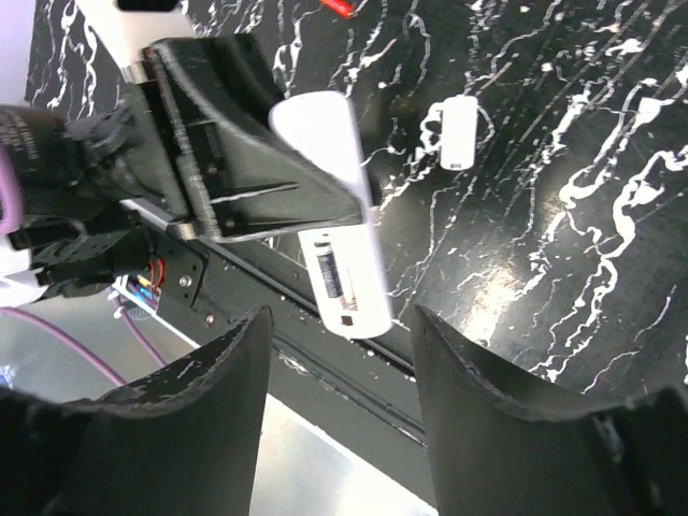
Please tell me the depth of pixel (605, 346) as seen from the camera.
I'd say 13.8 in.
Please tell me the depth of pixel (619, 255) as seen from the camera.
I'd say 13.2 in.
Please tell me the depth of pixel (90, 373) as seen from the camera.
I'd say 24.7 in.
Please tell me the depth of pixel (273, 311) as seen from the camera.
I'd say 18.7 in.
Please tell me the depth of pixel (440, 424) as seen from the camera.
I'd say 4.2 in.
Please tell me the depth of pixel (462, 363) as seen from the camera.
I'd say 3.6 in.
